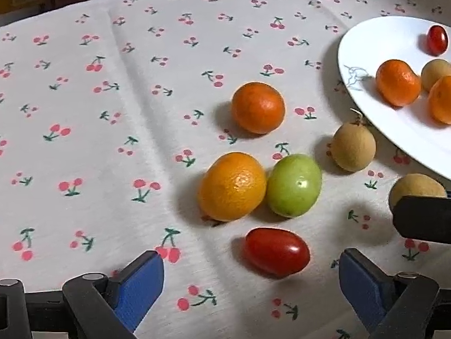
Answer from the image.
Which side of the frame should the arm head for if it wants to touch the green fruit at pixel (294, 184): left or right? right
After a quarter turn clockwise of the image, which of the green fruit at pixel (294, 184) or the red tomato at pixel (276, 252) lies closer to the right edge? the green fruit
